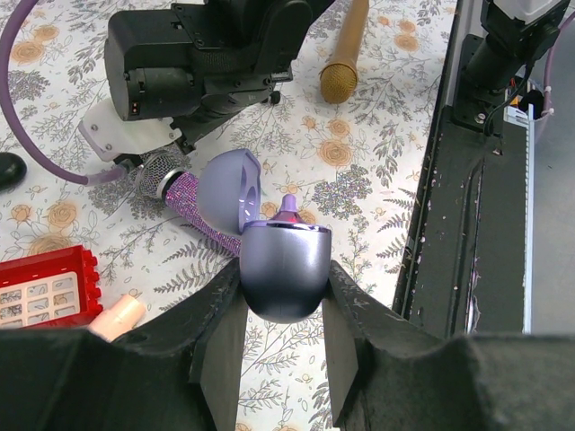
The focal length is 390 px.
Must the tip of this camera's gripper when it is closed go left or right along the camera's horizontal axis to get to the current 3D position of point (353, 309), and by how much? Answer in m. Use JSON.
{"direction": "right", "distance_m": 0.017}

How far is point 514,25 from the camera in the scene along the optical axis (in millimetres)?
448

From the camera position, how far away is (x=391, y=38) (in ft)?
1.965

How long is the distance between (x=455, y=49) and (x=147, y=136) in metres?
0.503

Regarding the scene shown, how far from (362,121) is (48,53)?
0.414 meters

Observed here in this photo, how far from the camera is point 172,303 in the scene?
365 mm

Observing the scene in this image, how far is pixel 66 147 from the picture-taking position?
16.98 inches

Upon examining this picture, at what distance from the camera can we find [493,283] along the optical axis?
1.356 ft

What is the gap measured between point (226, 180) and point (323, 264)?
3.8 centimetres

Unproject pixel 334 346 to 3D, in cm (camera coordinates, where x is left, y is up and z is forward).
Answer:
(-1.4, -3.8, 11.1)

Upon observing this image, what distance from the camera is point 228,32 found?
0.268m

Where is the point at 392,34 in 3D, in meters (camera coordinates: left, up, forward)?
(-0.164, 0.283, 0.603)

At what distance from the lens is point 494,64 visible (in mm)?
512

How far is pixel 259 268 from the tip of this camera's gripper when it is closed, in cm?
4.2

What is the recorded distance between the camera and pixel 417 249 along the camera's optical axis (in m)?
0.426

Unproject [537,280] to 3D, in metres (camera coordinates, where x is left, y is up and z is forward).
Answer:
(-0.278, -0.072, 0.422)

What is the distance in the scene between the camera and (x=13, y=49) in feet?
1.609

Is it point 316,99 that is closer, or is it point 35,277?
point 35,277

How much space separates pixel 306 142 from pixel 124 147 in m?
0.219

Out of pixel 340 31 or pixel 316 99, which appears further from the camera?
pixel 340 31

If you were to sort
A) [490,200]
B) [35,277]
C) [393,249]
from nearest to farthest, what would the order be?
[35,277] < [393,249] < [490,200]

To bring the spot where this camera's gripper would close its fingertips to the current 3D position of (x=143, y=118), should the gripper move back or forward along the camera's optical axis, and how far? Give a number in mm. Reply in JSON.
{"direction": "forward", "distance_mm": 131}

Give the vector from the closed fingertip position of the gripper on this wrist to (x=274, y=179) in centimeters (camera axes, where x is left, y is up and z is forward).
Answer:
(1.4, 6.2, 29.8)

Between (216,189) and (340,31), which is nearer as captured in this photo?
(216,189)

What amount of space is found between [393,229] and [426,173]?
10.2cm

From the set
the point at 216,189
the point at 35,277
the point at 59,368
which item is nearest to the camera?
the point at 59,368

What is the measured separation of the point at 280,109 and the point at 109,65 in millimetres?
261
